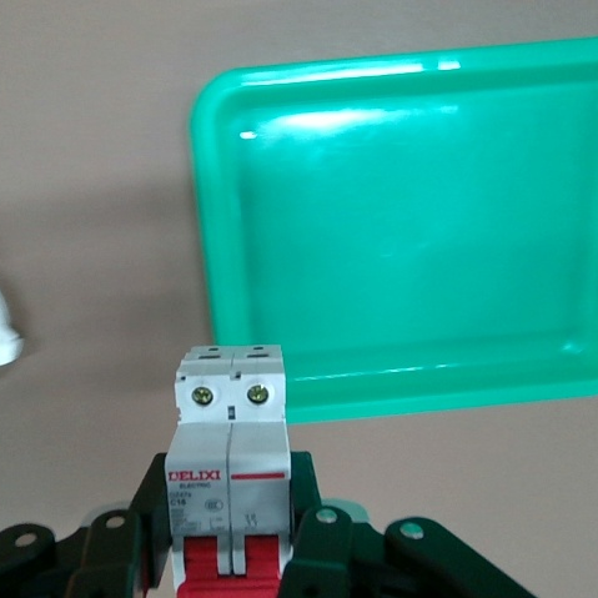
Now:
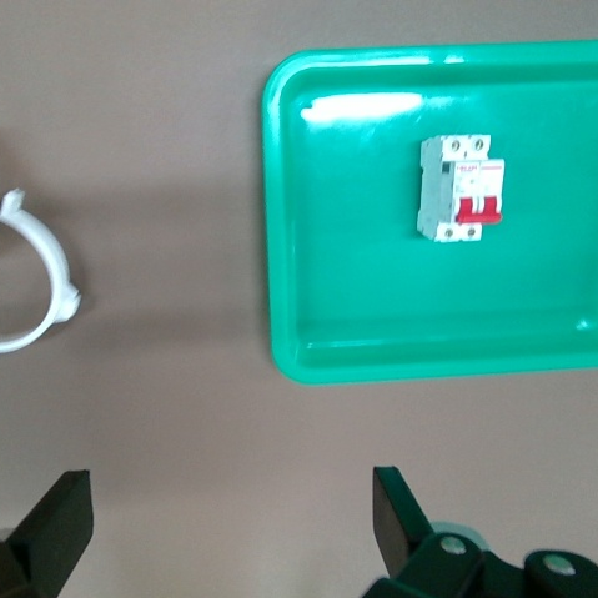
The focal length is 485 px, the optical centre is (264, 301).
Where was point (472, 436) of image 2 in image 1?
[454, 471]
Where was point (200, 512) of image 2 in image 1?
hidden
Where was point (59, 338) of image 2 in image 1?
[3, 382]
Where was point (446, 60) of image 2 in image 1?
[394, 71]
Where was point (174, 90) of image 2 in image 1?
[101, 117]
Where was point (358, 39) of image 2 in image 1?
[298, 52]
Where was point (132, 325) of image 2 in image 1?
[78, 366]
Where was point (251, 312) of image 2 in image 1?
hidden
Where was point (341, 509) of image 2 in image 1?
hidden
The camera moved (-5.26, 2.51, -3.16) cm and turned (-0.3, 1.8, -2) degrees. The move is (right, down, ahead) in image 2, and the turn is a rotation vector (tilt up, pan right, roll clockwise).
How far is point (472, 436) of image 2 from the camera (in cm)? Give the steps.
Match in image 1: (454, 471)
Lens distortion: small
With the camera's turn undone = (454, 471) rotated by (0.3, -1.8, 2) degrees = (430, 472)
Parallax in x = 430 − 472 = -42 px
Pixels from centre = 430 − 264 = 166 px
Depth = (focal length × move right − pixels from centre × move ahead) ÷ parallax = (485 × (-5.26) − 166 × (-3.16)) ÷ (-42) = (-2551.1 − (-524.56)) ÷ (-42) = -2026.54 ÷ (-42) = 48.3 cm
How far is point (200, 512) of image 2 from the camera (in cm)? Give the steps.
Match in image 1: hidden, so can't triangulate
Depth by eye ≈ 49.4 cm
